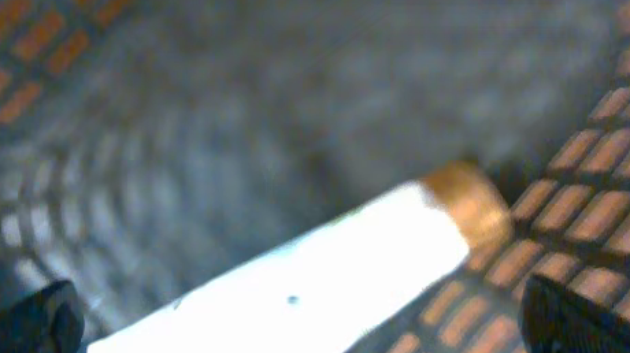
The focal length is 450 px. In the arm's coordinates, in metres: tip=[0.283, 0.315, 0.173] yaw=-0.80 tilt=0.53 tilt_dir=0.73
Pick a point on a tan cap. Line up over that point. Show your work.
Tan cap: pixel (459, 184)
Spot straight below the gripper: (297, 226)
Offset right in the picture ≈ 0.083 m
Offset up in the picture ≈ 0.024 m
Picture right, in the arm's axes = (cos(yaw), sin(yaw)) = (cos(-0.80), sin(-0.80)) = (0.697, -0.717)
Picture up, in the arm's axes = (-sin(yaw), cos(yaw)) = (0.717, 0.697)
Move = offset right × picture right + offset up × picture up = 0.083 × (0.697, -0.717) + 0.024 × (0.717, 0.697) = (0.075, -0.043) m
Target = tip + move = (0.283, 0.315) + (0.075, -0.043) = (0.358, 0.272) m
Distance to move = √(0.075² + (-0.043)²) = 0.086 m
Lined up before moving (within 0.02 m)? 0.086 ≥ 0.02, so no
